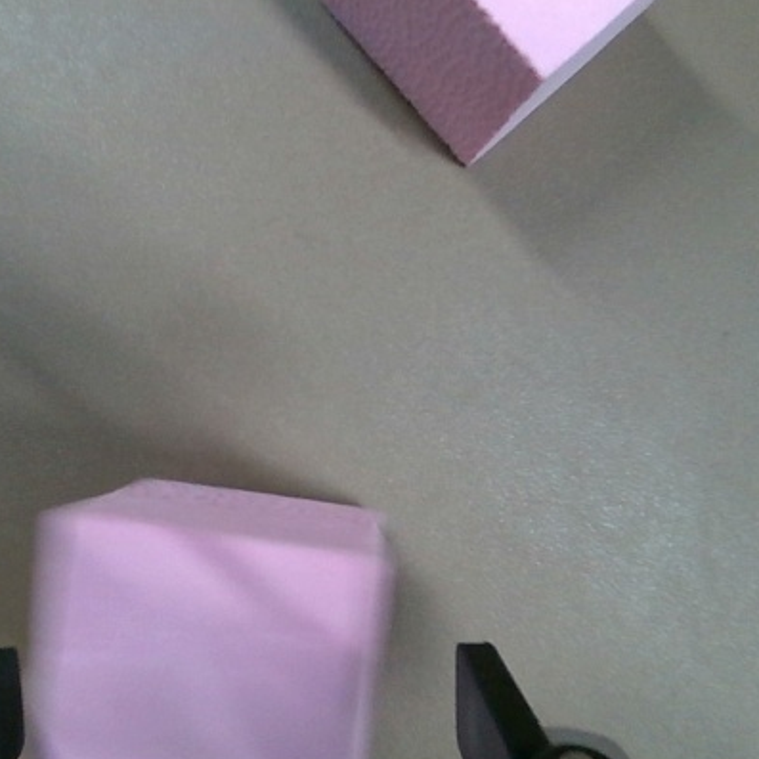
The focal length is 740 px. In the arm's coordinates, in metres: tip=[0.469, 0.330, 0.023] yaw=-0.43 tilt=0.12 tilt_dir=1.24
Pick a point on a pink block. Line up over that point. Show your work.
Pink block: pixel (209, 660)
Going straight down, the gripper lands at: (240, 654)
Offset right in the picture ≈ -0.003 m
Offset up in the picture ≈ 0.011 m
Picture right, in the arm's axes = (cos(yaw), sin(yaw)) = (cos(-0.43), sin(-0.43)) = (0.909, -0.417)
Picture up, in the arm's axes = (-sin(yaw), cos(yaw)) = (0.417, 0.909)
Move = offset right * picture right + offset up * picture up = -0.003 * (0.909, -0.417) + 0.011 * (0.417, 0.909) = (0.002, 0.011) m
Target = tip + move = (0.469, 0.330) + (0.002, 0.011) = (0.471, 0.341) m
Length of the move = sqrt(0.002^2 + 0.011^2) = 0.011 m
Lined up already (within 0.02 m)? 0.011 < 0.02, so yes
